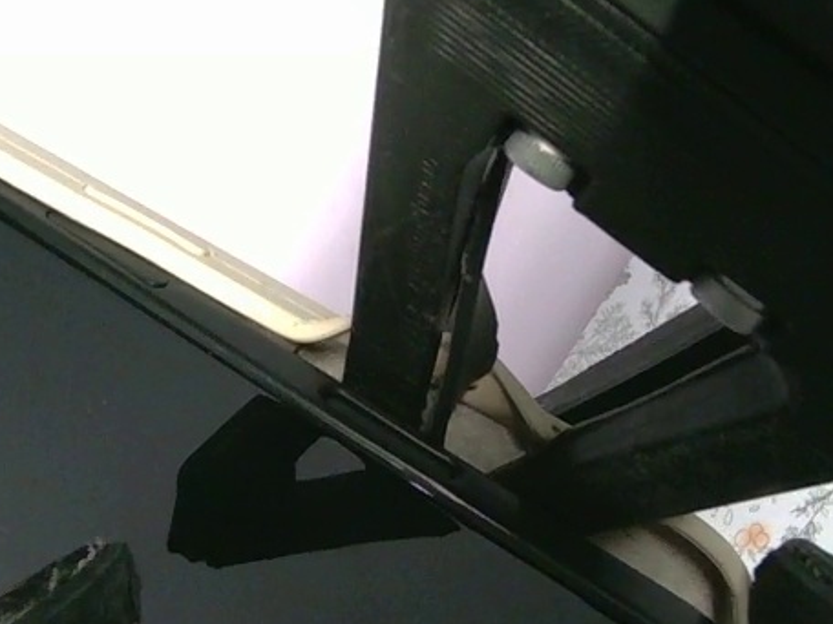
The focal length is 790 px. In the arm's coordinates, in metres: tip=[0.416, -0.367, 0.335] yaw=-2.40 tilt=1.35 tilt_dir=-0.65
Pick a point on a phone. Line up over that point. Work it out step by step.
Phone: pixel (11, 395)
Spot straight below the gripper: (442, 586)
Gap right in the image: about -0.037 m
Gap up in the image: about 0.022 m
Image right, in the arm's axes = (cos(yaw), sin(yaw)) = (cos(-2.40), sin(-2.40)) = (-0.737, -0.675)
Image up, in the arm's axes = (-sin(yaw), cos(yaw)) = (0.675, -0.737)
Move = gap right * image right + gap up * image up = -0.037 * (-0.737, -0.675) + 0.022 * (0.675, -0.737) = (0.042, 0.009) m
New position = tip + move = (0.416, -0.367) + (0.042, 0.009) = (0.458, -0.358) m
Distance to move = sqrt(0.042^2 + 0.009^2) = 0.043 m
Lined up before the move (within 0.02 m)? 0.043 >= 0.02, so no
